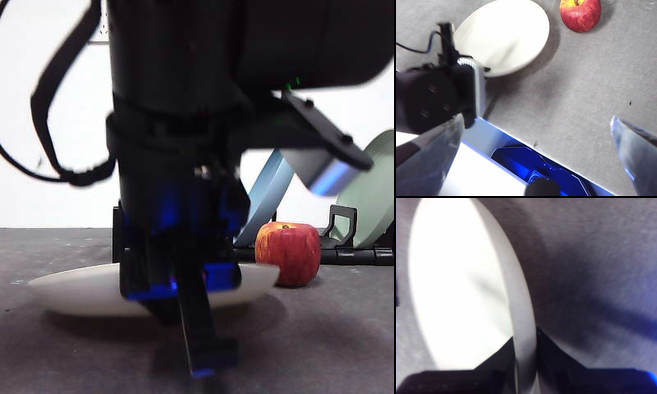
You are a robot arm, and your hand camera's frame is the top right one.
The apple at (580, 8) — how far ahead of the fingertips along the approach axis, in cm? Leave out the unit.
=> 24.9
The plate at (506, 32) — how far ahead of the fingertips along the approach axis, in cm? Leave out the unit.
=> 34.5
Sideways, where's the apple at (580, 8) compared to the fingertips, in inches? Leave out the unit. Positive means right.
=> +2.6
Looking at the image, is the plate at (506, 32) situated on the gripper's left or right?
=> left
